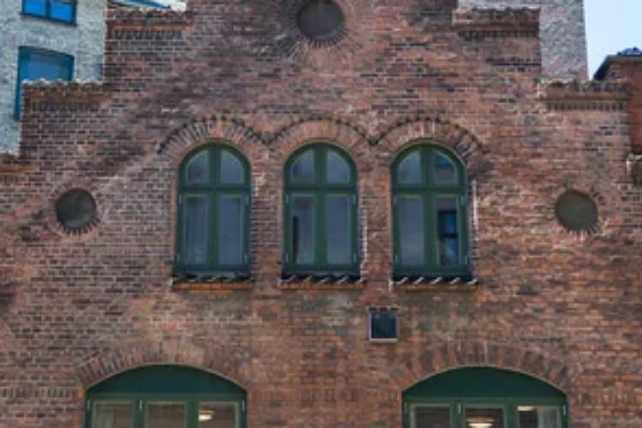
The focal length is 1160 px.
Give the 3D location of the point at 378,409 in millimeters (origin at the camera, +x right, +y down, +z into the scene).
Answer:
(678, 2307, 13957)

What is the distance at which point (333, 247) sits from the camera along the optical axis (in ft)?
48.0

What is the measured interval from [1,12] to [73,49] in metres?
2.27

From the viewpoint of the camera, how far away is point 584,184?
1470 cm

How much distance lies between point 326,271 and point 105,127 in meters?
3.37

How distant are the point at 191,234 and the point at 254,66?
235 centimetres

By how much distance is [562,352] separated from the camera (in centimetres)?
1419

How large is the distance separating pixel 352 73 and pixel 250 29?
1.47m

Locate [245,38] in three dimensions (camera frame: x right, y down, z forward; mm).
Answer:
(-987, -2306, 15084)

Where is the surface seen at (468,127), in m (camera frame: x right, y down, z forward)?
(1.88, -1.10, 14.87)

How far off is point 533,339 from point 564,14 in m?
7.48

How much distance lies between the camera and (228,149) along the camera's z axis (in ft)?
48.9

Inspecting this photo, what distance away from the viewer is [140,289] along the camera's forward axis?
1424 cm

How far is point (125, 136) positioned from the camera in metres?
14.7

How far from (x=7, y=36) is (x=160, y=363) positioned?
67.2 ft

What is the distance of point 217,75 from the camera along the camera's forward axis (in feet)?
49.1

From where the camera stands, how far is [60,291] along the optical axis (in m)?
14.2

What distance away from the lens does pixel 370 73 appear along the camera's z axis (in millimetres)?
15052
